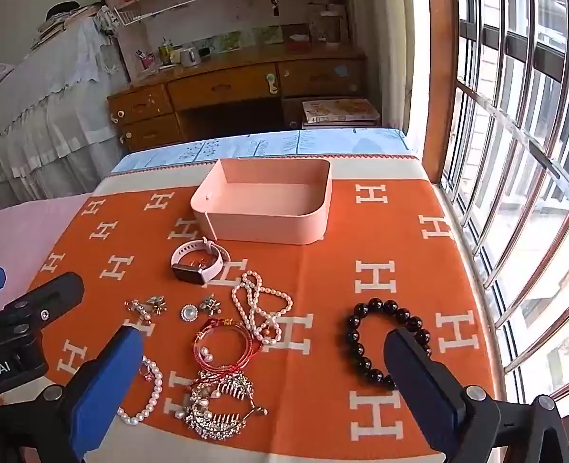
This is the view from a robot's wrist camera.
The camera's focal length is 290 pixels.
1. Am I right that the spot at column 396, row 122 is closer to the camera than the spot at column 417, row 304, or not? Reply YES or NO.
NO
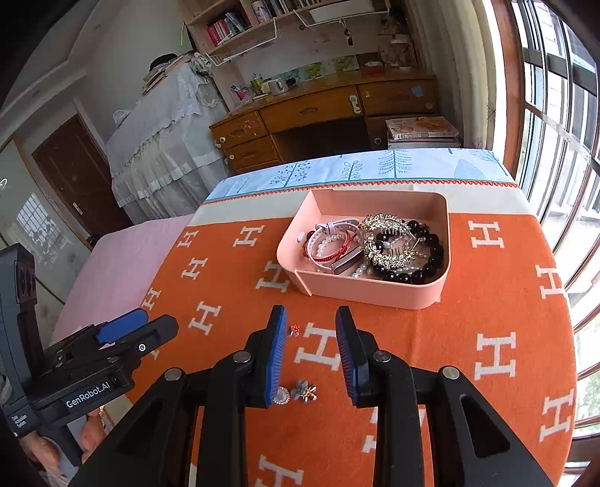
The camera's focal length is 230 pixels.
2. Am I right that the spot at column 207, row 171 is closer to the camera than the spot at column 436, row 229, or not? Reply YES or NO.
NO
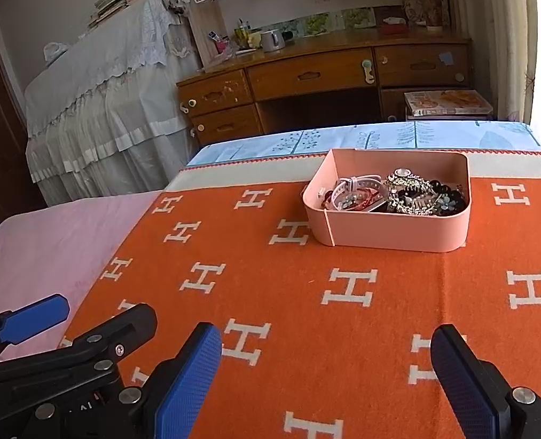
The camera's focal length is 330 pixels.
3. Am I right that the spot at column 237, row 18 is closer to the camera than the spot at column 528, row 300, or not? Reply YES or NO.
NO
